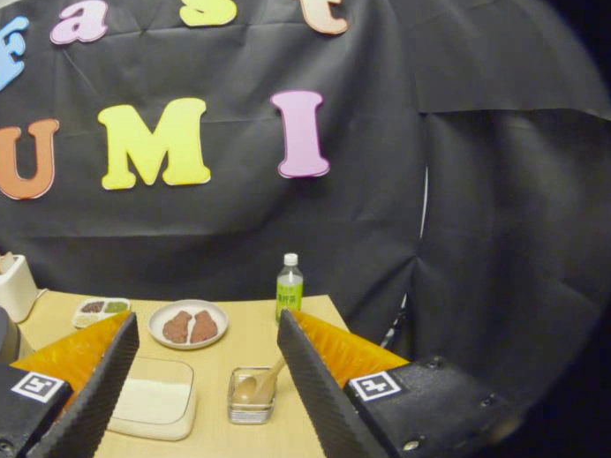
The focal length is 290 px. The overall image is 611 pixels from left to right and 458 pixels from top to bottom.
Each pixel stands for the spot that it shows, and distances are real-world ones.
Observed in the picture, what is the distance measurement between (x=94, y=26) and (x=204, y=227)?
912 millimetres

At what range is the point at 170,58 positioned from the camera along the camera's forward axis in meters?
0.67

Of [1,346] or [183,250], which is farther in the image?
[183,250]

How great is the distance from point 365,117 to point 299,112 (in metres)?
0.23

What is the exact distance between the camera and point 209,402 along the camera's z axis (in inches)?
16.55

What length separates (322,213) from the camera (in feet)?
3.04

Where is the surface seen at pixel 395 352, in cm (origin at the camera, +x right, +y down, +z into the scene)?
(44.6, 60.5, 111.3)

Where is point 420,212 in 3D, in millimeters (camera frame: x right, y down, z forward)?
(439, -58, 1000)

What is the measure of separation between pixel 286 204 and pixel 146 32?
0.81 meters

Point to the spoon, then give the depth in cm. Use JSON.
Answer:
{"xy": [254, 392], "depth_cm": 38.1}

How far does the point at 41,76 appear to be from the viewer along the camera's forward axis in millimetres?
488

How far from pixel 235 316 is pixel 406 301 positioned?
2.304ft

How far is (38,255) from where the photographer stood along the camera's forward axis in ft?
2.17

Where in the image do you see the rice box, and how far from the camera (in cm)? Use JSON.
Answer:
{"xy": [156, 402], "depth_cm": 38.2}

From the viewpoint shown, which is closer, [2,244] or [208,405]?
[208,405]

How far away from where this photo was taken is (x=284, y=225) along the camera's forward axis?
0.91 metres

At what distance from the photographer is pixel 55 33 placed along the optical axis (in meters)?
0.45

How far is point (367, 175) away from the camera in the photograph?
0.93 metres
